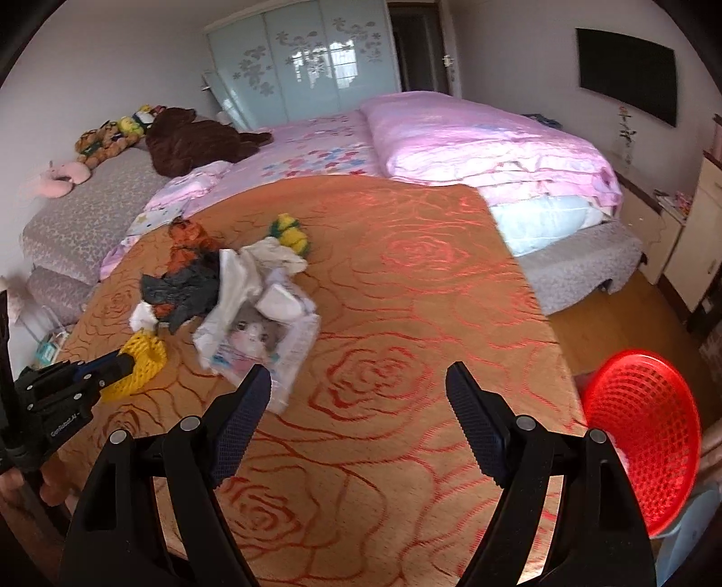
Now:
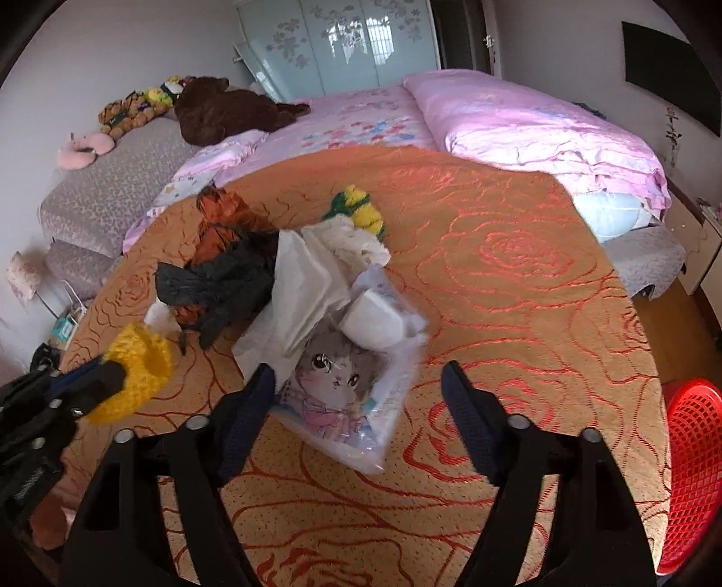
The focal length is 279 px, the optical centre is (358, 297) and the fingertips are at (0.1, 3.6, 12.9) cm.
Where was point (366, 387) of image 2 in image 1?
[273, 345]
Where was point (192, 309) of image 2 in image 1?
[164, 307]
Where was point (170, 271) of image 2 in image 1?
[149, 280]
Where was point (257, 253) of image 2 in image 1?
[209, 267]
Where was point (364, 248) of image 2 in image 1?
[284, 258]
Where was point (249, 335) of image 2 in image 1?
[203, 325]
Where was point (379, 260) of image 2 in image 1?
[296, 267]
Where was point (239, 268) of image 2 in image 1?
[195, 278]
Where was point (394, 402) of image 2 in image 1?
[294, 359]
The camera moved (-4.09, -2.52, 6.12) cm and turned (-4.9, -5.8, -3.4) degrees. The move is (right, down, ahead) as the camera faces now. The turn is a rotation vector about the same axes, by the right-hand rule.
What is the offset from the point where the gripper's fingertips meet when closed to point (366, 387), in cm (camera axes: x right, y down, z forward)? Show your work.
Same point in image 1: (273, 345)
Lens distortion: small
Without the rotation = (273, 345) rotated by (4.9, 5.8, 3.4) degrees = (302, 316)
Disparity in y = 316 - 387 = -71 px
Pixels from centre = 316 - 297 = 19 px
Depth = (focal length * move down - pixels from centre * move ahead) / disparity = (279 * (-2.52) - 19 * 6.12) / (-71) = (-703.08 - 116.28) / (-71) = -819.36 / (-71) = 11.5 cm
Right of the camera = (x - centre x) * depth / focal length = (366 - 358) * 11.5 / 279 = 0.3 cm
Down from the camera = (y - centre y) * depth / focal length = (387 - 297) * 11.5 / 279 = 3.7 cm
From the fingertips = (right, down, depth) - fingertips = (0.3, 3.7, 11.5) - (0.1, 3.6, 12.9) = (0.2, 0.1, -1.4) cm
If I closed now, would that point be between the fingertips? yes
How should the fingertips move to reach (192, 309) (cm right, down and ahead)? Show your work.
Same point in image 1: (164, 307)
Lens distortion: too large to triangulate
Depth ≈ 14.8 cm
Right of the camera ≈ -10.2 cm
Down from the camera ≈ 0.7 cm
From the fingertips = (right, down, depth) - fingertips = (-10.2, 0.7, 14.8) - (0.1, 3.6, 12.9) = (-10.3, -2.9, 1.9) cm
If I closed now, would that point be between the fingertips? no
